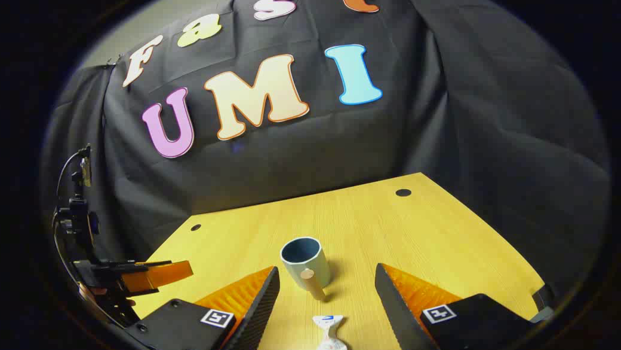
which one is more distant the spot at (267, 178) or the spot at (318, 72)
the spot at (267, 178)
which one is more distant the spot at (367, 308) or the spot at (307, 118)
the spot at (307, 118)
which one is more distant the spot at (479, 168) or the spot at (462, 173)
the spot at (462, 173)
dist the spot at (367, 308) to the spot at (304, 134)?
approximately 590 mm
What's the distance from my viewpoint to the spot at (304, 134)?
approximately 648 mm
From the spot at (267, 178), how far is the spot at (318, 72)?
approximately 472 mm
